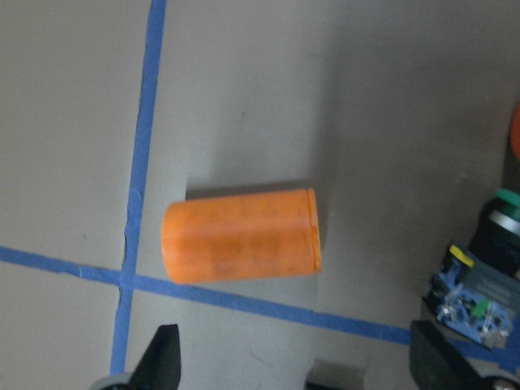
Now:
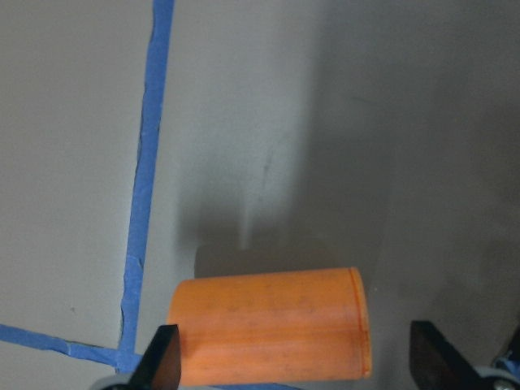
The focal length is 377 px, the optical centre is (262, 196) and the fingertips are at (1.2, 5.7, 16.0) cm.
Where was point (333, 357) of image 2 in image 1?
[290, 248]
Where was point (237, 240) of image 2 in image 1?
[219, 175]
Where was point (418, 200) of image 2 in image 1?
[364, 138]
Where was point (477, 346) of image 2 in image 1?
[417, 262]
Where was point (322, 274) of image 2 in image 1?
[284, 192]
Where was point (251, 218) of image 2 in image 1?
[230, 155]
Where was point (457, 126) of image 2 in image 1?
[394, 76]
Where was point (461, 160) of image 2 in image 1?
[398, 104]
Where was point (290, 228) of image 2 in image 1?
[262, 163]
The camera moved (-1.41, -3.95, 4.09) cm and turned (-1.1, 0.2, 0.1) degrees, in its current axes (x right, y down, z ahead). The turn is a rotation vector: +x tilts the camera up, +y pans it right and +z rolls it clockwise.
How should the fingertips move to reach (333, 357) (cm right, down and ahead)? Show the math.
In image 1: (290, 248)
Lens distortion: small
Corrected for the turn = (290, 248) rotated by (1.1, -0.2, -0.1) degrees = (289, 241)
Disparity in y = 241 − 357 = -116 px
Pixels from centre = 241 − 196 = 45 px
Depth = (focal length × move down − pixels from centre × move ahead) ÷ disparity = (377 × (-3.95) − 45 × 4.09) ÷ (-116) = (-1489.15 − 184.05) ÷ (-116) = -1673.2 ÷ (-116) = 14.4 cm
Right of the camera = (x − centre x) × depth ÷ focal length = (333 − 262) × 14.4 ÷ 377 = 2.7 cm
Down from the camera = (y − centre y) × depth ÷ focal length = (357 − 196) × 14.4 ÷ 377 = 6.1 cm
From the fingertips = (right, down, depth) − fingertips = (2.7, 6.1, 14.4) − (1.2, 5.7, 16.0) = (1.5, 0.4, -1.6) cm
Is that point where the fingertips would close? yes
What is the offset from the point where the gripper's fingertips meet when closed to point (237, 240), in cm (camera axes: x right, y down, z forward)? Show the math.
In image 1: (219, 175)
Lens distortion: small
Corrected for the turn = (219, 175) rotated by (1.1, -0.2, -0.1) degrees = (218, 168)
Disparity in y = 168 − 240 = -72 px
Pixels from centre = 168 − 196 = -28 px
Depth = (focal length × move down − pixels from centre × move ahead) ÷ disparity = (377 × (-3.95) − (-28) × 4.09) ÷ (-72) = (-1489.15 − (-114.52)) ÷ (-72) = -1374.63 ÷ (-72) = 19.1 cm
Right of the camera = (x − centre x) × depth ÷ focal length = (237 − 262) × 19.1 ÷ 377 = -1.3 cm
Down from the camera = (y − centre y) × depth ÷ focal length = (240 − 196) × 19.1 ÷ 377 = 2.2 cm
From the fingertips = (right, down, depth) − fingertips = (-1.3, 2.2, 19.1) − (1.2, 5.7, 16.0) = (-2.5, -3.5, 3.1) cm
Is that point where the fingertips would close? no
